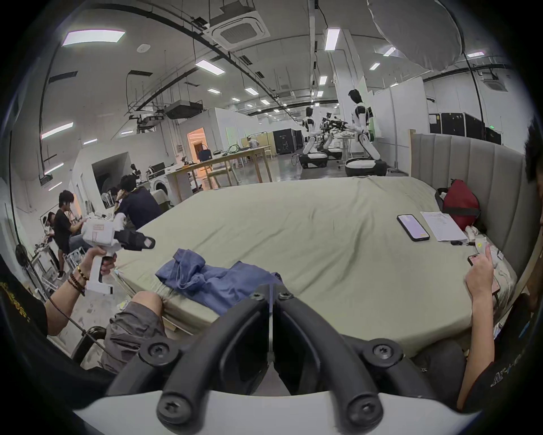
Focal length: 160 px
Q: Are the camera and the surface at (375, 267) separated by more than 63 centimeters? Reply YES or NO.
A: NO
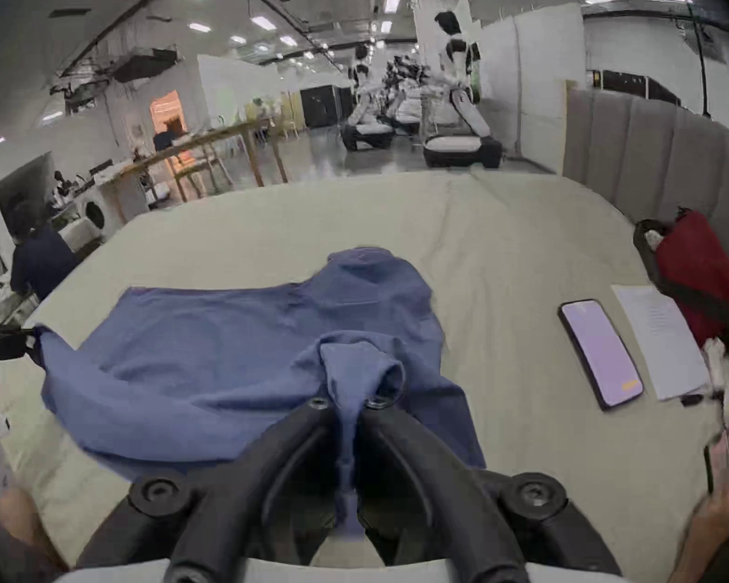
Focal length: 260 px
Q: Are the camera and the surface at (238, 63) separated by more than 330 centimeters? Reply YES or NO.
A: YES
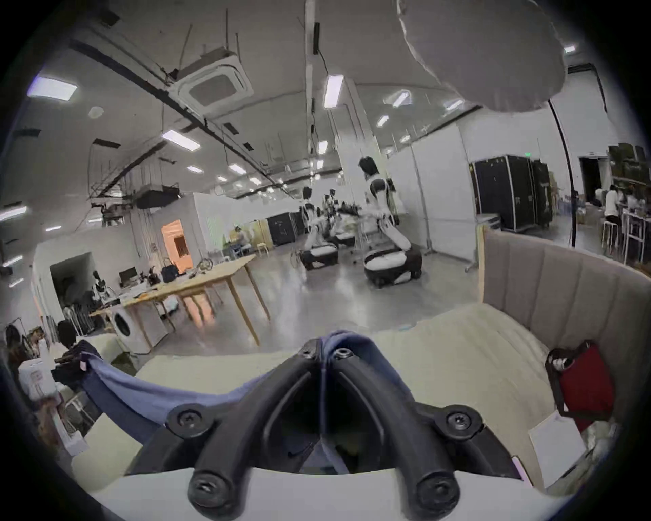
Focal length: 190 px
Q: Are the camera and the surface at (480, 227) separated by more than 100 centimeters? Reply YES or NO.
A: NO
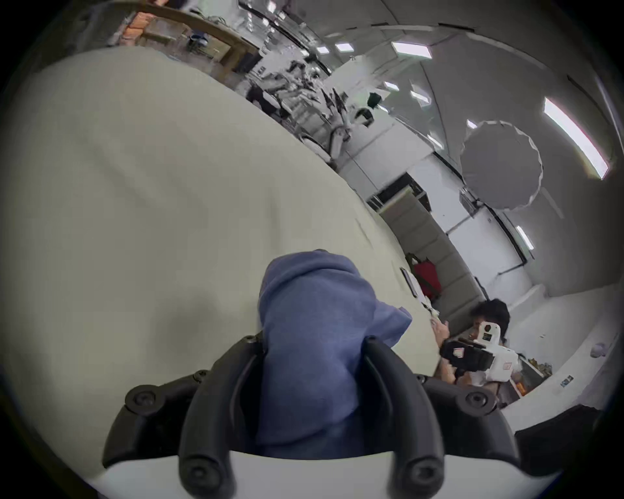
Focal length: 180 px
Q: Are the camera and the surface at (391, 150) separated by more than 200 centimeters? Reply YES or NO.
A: YES
